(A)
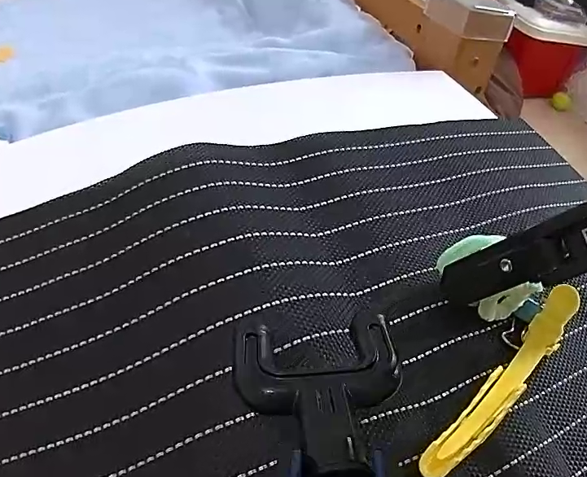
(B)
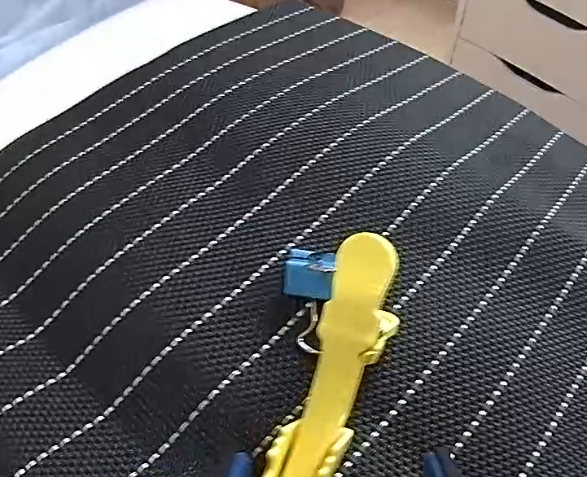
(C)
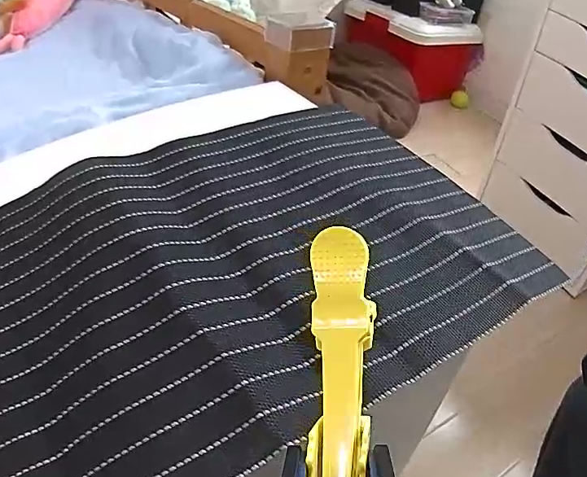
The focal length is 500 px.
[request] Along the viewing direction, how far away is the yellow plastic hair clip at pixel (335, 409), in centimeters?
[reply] 11.7 cm
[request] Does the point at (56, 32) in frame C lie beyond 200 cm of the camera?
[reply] No
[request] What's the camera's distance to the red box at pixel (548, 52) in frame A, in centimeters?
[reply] 135.3 cm
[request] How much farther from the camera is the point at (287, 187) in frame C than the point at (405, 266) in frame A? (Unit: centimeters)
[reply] 15.2 cm
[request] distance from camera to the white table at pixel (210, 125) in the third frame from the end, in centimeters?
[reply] 31.3 cm
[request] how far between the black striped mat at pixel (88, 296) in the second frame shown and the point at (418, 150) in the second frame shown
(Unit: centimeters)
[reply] 13.4 cm
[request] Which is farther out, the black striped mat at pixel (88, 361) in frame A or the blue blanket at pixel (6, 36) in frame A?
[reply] The blue blanket
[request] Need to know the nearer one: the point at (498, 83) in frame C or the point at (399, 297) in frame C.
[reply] The point at (399, 297) in frame C
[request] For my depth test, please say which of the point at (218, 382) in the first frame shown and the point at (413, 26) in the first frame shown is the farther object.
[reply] The point at (413, 26) in the first frame shown
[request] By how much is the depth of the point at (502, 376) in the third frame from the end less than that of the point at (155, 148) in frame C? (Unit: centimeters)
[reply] 24.6 cm
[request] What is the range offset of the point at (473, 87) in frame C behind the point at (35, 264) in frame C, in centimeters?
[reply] 143.2 cm
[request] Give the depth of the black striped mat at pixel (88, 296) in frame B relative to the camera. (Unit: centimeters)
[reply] 15.3 cm
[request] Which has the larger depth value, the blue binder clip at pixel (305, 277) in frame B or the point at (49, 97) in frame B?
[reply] The point at (49, 97) in frame B
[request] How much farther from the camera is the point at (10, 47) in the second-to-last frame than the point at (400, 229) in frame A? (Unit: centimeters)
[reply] 6.1 cm
